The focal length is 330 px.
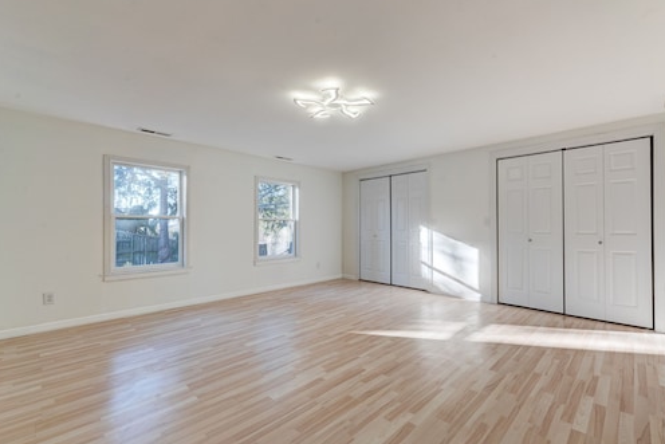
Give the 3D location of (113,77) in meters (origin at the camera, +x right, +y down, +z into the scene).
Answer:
(-1.82, -1.21, 2.99)

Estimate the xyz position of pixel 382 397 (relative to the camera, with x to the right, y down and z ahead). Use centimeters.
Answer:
(36, 122, 219)

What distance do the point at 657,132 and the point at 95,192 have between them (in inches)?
261

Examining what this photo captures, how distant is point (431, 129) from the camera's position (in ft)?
13.7

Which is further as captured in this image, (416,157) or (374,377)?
(416,157)

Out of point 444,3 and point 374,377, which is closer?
point 444,3

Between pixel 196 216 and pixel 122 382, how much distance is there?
2982mm

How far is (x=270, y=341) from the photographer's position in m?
3.41

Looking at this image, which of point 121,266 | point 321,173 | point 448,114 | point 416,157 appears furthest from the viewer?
point 321,173

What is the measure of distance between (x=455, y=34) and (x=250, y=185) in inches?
171

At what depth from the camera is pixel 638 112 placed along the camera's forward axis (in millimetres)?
3370

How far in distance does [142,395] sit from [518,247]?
15.4ft

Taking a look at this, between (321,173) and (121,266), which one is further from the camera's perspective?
(321,173)

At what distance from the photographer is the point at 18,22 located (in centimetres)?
226

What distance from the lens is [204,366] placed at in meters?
2.82

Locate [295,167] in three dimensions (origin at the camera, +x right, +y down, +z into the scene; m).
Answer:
(-0.68, -1.05, 6.55)

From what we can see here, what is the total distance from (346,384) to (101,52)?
3.03 metres

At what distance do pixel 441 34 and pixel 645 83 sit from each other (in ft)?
6.95

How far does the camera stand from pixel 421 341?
3.28 metres

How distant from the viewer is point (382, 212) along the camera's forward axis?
663cm

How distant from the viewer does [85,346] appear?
339cm

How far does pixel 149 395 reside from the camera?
237 cm

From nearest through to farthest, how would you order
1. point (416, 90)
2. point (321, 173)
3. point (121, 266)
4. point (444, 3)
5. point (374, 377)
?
point (444, 3), point (374, 377), point (416, 90), point (121, 266), point (321, 173)
